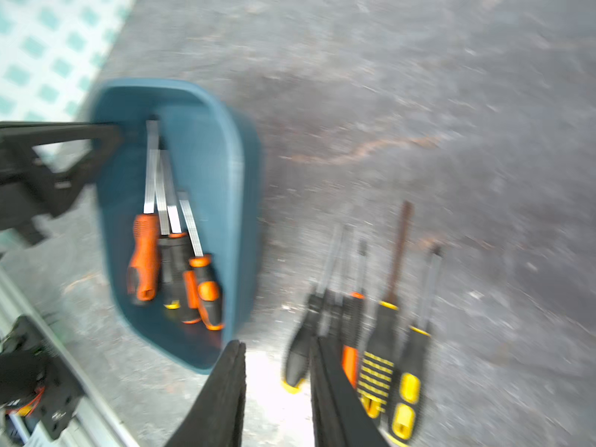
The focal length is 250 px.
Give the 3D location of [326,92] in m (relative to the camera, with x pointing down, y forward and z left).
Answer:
(-0.160, 0.329, -0.036)

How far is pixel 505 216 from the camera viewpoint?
246 mm

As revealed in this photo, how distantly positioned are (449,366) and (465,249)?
9.7 centimetres

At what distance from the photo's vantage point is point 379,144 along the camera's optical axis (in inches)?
11.55

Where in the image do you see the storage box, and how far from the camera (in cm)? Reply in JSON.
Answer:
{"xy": [244, 162], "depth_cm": 17.0}

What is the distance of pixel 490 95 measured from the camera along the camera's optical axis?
27.5cm

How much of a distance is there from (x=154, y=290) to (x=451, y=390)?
304mm

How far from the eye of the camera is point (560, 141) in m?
0.250

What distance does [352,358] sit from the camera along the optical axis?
0.793 feet

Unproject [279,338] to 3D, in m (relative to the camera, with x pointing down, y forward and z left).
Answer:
(0.116, 0.273, 0.022)

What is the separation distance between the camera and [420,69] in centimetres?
30.2

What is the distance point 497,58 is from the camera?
282 millimetres

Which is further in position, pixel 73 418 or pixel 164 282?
pixel 73 418

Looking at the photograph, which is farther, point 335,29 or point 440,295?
point 335,29

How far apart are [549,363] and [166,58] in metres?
0.627

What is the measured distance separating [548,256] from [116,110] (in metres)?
0.398

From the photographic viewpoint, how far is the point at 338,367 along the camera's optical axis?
0.079 metres

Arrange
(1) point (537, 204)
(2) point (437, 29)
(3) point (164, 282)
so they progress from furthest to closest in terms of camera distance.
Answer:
1. (2) point (437, 29)
2. (3) point (164, 282)
3. (1) point (537, 204)
